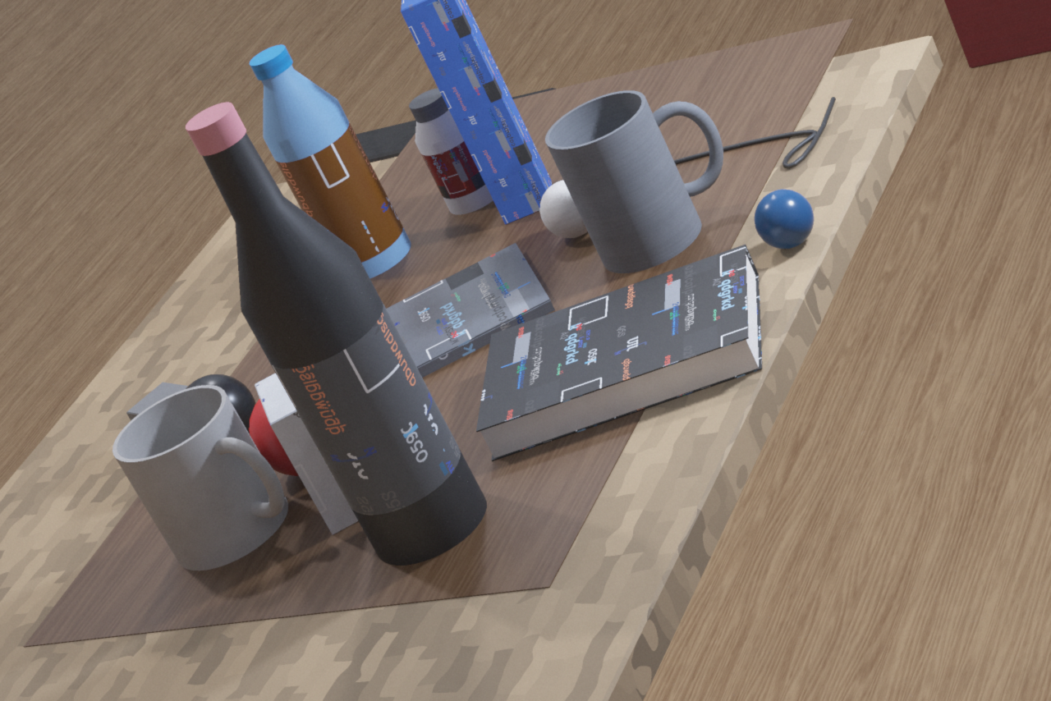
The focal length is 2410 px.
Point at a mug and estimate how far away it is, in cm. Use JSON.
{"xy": [201, 478], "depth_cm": 154.6}
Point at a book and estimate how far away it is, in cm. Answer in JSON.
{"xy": [621, 353], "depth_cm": 153.5}
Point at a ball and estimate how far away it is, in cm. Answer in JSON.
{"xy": [784, 218], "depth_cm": 159.1}
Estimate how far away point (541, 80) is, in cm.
466.7
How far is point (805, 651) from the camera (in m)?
2.77
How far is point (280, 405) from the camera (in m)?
1.52
